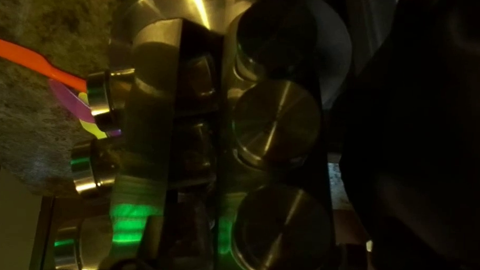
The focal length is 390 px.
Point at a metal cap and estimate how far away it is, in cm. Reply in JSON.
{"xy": [277, 108], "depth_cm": 19.8}
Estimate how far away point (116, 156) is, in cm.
24.6
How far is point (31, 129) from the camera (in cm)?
46.3
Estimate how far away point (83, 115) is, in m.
0.415
